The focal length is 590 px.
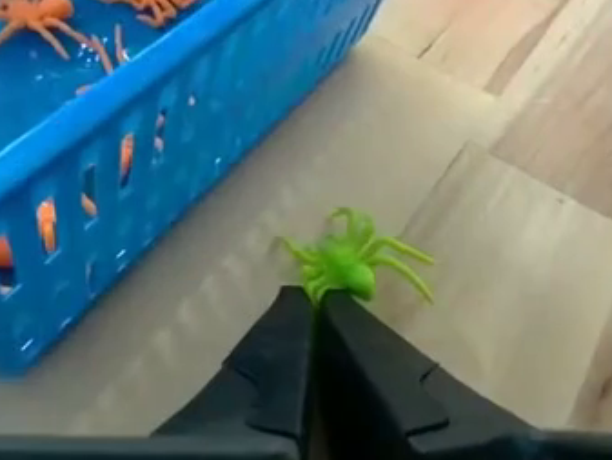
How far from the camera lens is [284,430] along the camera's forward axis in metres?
0.060

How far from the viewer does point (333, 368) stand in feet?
0.284

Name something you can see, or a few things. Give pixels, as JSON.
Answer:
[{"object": "blue basket", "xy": [24, 160]}, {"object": "small light green spider", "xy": [355, 266]}]

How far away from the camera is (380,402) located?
68 millimetres

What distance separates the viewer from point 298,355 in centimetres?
7.9

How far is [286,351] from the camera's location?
0.079m

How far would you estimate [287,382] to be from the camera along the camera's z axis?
2.77 inches

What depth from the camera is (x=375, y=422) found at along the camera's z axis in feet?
0.231
